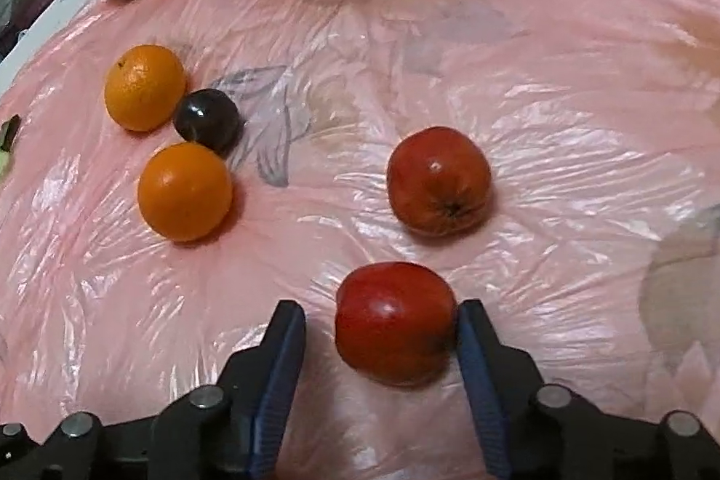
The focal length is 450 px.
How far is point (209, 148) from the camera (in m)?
0.176
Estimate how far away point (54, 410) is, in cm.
13.0
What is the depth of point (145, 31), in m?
0.254
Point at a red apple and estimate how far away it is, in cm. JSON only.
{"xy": [393, 309], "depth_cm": 10.6}
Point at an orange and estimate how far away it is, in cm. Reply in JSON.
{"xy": [147, 79], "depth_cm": 18.7}
